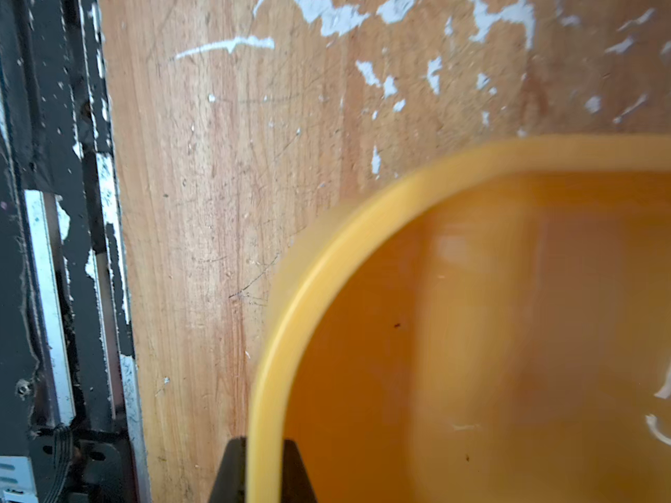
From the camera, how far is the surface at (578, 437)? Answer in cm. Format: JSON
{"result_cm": 19.0}
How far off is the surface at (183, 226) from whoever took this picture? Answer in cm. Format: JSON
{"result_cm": 18.1}
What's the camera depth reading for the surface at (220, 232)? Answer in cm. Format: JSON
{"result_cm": 18.2}
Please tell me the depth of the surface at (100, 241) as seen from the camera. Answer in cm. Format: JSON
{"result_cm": 18.2}
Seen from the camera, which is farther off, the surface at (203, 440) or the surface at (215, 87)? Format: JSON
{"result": "surface at (203, 440)"}
